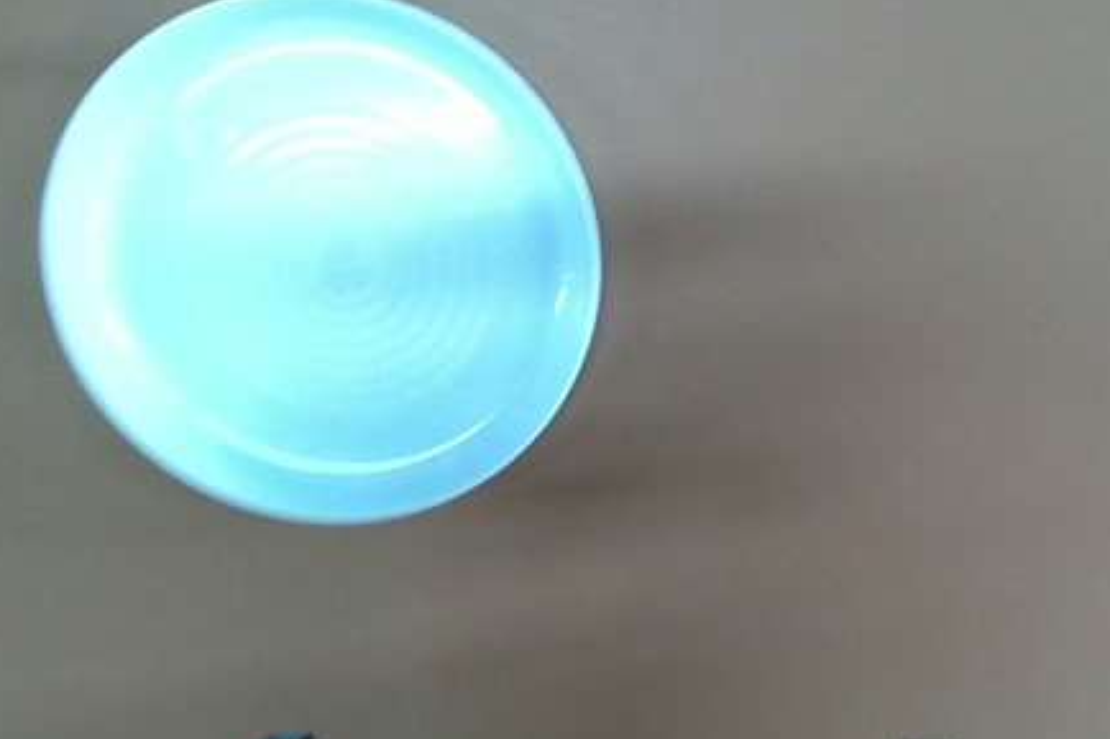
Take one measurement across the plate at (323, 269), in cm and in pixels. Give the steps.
True size ≈ 19.3 cm
Edge pixels: (42, 255), (599, 255)
Size in pixels = 599 - 42 = 557 px
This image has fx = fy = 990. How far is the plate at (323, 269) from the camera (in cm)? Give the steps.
Distance from the camera = focal length · true size / size in pixels = 990 · 19.3 / 557 = 34.3 cm
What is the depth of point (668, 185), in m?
0.375
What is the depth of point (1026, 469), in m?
0.428
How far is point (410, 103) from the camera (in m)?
0.351
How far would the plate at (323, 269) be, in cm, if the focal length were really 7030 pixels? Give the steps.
Distance from the camera = focal length · true size / size in pixels = 7030 · 19.3 / 557 = 243.6 cm
